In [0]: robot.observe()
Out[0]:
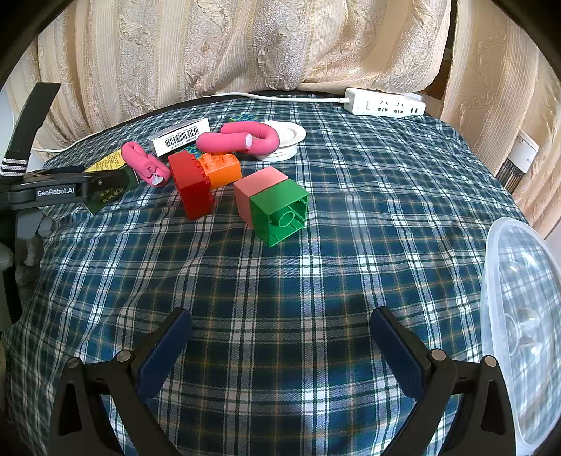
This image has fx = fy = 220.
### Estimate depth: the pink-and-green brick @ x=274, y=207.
approx. 12.0 cm

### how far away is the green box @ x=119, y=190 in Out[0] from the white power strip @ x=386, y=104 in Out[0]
approx. 41.8 cm

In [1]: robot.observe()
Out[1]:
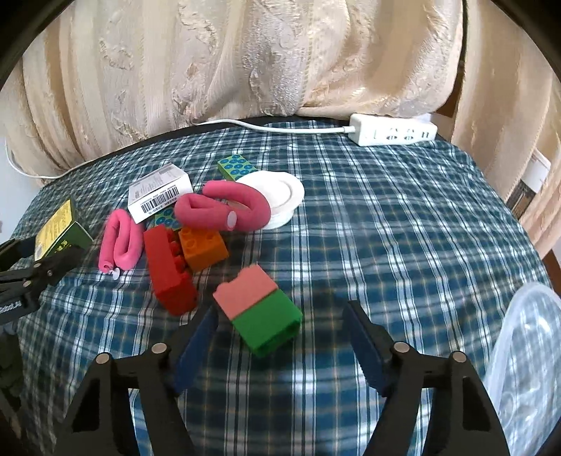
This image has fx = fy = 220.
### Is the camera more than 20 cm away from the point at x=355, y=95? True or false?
true

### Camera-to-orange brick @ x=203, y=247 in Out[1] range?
approx. 14.8 cm

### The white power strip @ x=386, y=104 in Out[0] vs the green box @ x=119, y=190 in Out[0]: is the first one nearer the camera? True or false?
false

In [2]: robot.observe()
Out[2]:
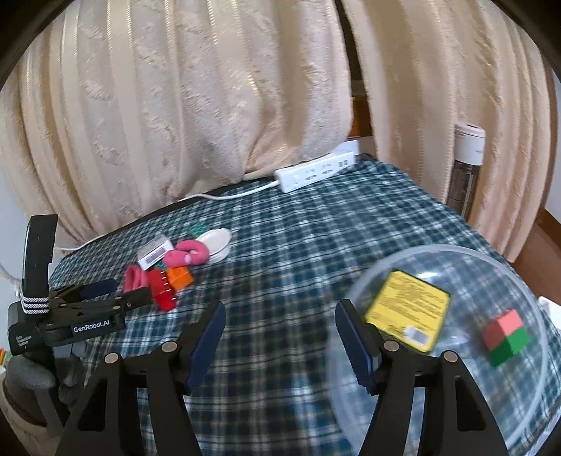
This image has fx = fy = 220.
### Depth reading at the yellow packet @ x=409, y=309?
approx. 14.5 cm

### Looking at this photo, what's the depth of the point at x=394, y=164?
approx. 49.8 cm

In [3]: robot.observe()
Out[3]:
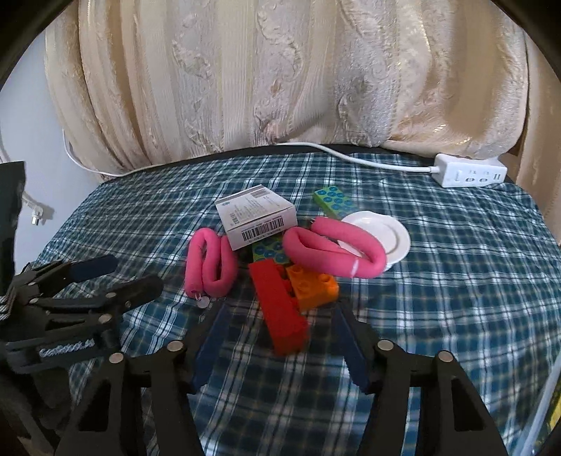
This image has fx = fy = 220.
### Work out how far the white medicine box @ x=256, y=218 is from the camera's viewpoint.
approx. 17.7 cm

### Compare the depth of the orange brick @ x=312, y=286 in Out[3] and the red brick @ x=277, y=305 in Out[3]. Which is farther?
the orange brick

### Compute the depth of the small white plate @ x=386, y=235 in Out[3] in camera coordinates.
approx. 17.1 cm

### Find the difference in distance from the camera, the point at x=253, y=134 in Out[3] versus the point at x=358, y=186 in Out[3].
approx. 11.7 cm

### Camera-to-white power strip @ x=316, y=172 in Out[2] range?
approx. 42.6 cm

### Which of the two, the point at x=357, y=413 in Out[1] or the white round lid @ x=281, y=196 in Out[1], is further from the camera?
the white round lid @ x=281, y=196 in Out[1]

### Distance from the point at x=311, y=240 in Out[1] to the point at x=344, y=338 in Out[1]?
approx. 8.0 cm

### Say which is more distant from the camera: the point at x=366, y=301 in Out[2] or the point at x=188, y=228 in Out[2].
the point at x=188, y=228 in Out[2]

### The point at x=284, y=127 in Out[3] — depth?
approx. 35.4 cm

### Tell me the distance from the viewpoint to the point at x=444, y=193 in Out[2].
approx. 42.3 cm

